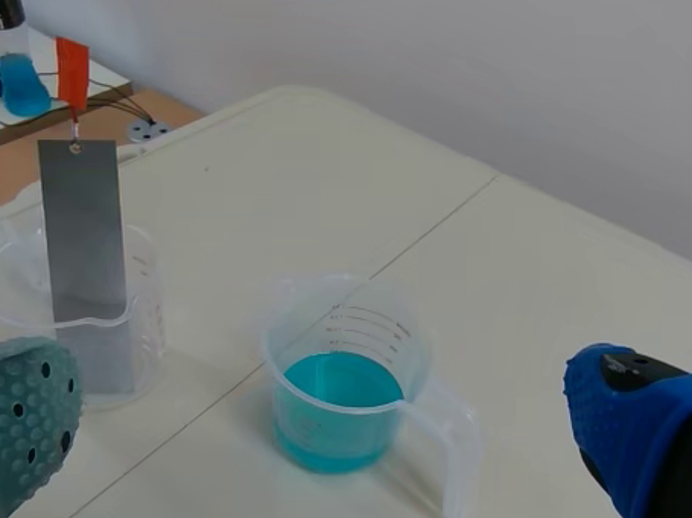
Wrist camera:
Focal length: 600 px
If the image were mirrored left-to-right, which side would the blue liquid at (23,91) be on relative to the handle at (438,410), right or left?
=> right
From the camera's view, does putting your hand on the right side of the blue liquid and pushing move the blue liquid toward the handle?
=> no
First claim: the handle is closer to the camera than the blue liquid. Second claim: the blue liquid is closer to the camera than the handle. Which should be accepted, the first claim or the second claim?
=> the first claim
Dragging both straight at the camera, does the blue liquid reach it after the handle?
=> yes
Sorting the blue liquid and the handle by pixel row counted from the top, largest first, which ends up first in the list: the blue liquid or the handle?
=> the handle
